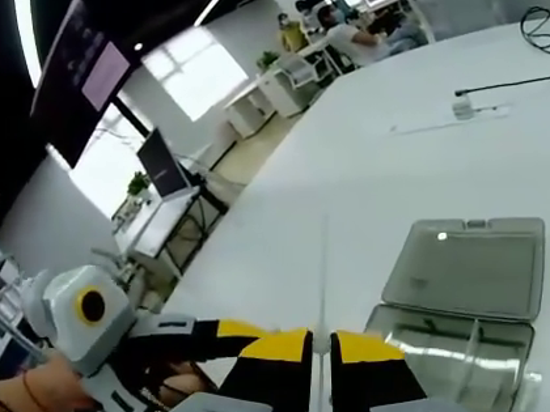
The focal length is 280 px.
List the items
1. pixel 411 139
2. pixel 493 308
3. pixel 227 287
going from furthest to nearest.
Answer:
pixel 227 287 → pixel 411 139 → pixel 493 308

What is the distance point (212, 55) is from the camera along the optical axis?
506.1 cm

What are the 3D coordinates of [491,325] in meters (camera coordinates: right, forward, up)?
(0.178, 0.164, -0.104)

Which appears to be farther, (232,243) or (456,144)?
(232,243)

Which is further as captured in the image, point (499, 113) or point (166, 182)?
point (166, 182)

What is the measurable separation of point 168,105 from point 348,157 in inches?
196.00

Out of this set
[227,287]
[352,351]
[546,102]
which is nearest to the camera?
[352,351]

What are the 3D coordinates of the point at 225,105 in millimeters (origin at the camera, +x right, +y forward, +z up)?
(-1016, 5158, 1965)

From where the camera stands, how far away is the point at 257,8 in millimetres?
5381

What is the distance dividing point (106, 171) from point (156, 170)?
13.304 feet

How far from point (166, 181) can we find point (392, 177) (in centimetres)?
78.8

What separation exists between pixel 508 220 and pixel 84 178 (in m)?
5.208

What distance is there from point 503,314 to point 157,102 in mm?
5440

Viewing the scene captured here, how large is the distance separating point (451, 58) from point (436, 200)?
0.581m

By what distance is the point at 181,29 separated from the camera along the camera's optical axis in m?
4.661

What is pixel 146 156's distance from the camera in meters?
0.983

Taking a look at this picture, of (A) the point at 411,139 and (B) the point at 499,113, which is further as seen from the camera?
(A) the point at 411,139

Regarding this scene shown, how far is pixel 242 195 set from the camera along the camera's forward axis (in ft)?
2.848

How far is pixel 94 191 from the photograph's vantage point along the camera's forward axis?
159.34 inches

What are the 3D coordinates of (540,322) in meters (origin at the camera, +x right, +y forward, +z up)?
(0.237, 0.147, -0.111)

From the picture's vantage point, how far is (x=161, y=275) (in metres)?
2.662

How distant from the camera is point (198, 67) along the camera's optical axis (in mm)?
4932

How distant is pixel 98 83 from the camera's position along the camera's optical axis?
67.0cm
